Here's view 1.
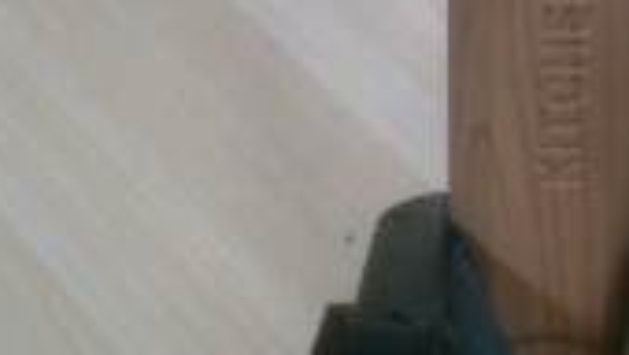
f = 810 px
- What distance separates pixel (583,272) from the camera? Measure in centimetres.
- about 8.9 cm
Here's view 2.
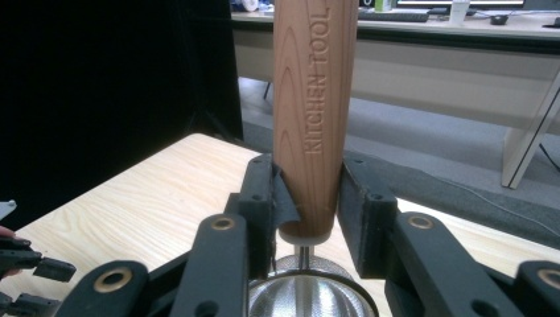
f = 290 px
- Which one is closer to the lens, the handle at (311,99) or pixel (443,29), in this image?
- the handle at (311,99)
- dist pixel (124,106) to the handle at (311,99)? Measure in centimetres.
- about 127.0 cm
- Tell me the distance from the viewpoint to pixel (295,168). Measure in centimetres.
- about 9.3 cm
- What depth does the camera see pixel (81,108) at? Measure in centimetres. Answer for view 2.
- about 102.3 cm
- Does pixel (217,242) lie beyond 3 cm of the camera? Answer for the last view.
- yes
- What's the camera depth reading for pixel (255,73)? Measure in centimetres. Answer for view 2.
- about 177.5 cm
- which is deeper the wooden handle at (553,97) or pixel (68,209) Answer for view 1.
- pixel (68,209)
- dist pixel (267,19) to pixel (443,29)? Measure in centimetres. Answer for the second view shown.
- about 86.2 cm
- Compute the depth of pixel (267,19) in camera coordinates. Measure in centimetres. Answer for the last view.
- about 155.3 cm
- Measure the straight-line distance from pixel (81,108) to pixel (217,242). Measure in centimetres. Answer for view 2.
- about 120.3 cm
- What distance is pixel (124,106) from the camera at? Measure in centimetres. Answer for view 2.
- about 116.5 cm
